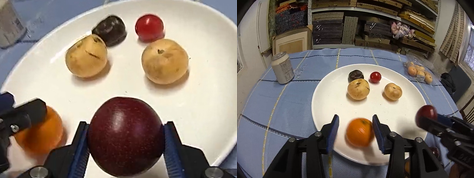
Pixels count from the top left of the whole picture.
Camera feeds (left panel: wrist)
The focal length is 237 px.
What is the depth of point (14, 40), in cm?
39.5
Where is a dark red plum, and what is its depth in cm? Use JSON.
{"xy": [125, 142], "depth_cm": 10.2}
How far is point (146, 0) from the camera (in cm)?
29.1
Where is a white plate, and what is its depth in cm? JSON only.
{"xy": [229, 86], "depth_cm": 18.1}
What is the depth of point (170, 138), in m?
0.103
